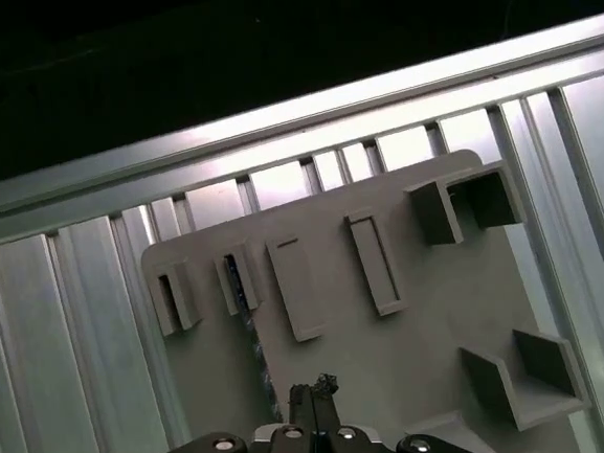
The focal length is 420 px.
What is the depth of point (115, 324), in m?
0.239
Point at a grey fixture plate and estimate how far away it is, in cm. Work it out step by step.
Location: (357, 300)
Edge pixels: (184, 411), (529, 305)
Size in pixels = sqrt((529 - 184)**2 + (411 - 305)**2) = 361 px
Physical size ~ 20.6 cm
Distance from the camera = focal length * physical size / size in pixels = 420 * 20.6 / 361 = 24.0 cm
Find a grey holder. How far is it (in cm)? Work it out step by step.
Location: (545, 389)
Edge pixels: (476, 395), (575, 360)
Size in pixels = sqrt((575 - 476)**2 + (395 - 360)**2) = 105 px
Physical size ~ 5.2 cm
Distance from the camera = focal length * physical size / size in pixels = 420 * 5.2 / 105 = 20.8 cm
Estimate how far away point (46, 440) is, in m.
0.237
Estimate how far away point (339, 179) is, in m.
0.246
